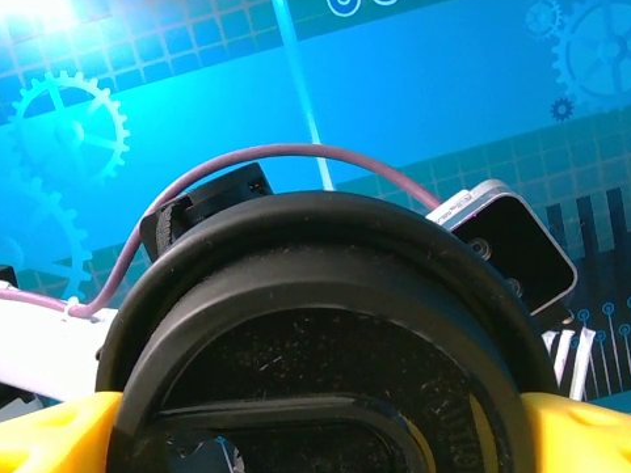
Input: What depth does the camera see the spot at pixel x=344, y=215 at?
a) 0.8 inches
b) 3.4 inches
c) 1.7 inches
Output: b
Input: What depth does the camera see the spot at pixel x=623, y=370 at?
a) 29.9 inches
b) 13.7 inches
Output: a
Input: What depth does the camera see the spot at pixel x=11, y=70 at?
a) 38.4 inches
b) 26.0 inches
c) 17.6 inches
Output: b
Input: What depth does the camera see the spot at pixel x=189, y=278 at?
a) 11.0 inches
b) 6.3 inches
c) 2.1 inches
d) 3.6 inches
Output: d
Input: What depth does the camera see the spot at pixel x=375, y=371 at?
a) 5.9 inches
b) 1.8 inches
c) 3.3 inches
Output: c
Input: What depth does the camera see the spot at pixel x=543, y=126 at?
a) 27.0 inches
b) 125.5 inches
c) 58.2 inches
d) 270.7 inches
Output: a
